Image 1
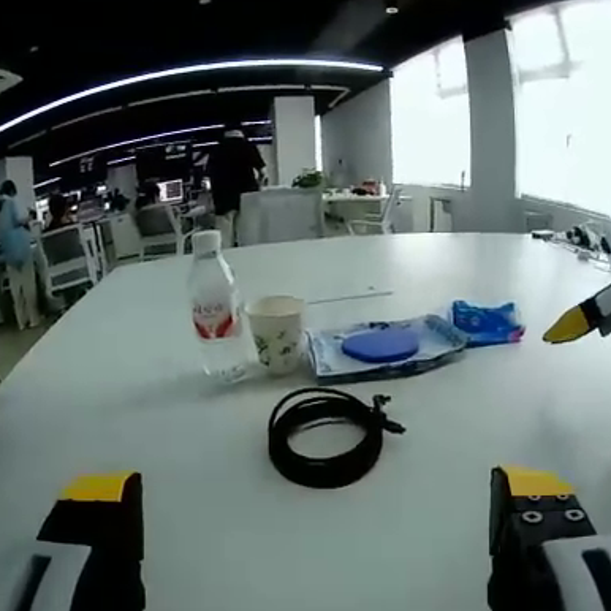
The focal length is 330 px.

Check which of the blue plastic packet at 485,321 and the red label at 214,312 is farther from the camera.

blue plastic packet

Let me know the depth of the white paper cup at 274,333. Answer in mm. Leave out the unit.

372

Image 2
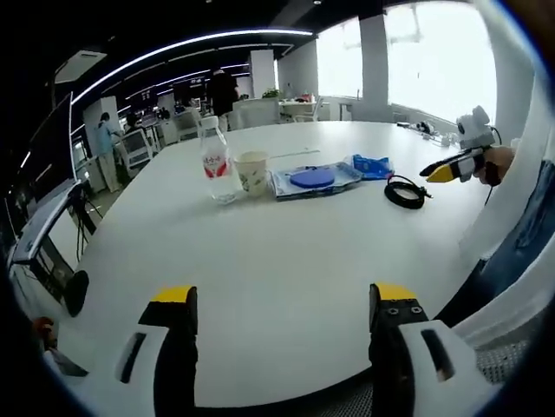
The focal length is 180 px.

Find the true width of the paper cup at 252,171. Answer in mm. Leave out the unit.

59

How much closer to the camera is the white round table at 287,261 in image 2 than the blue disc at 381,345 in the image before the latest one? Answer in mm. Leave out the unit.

187

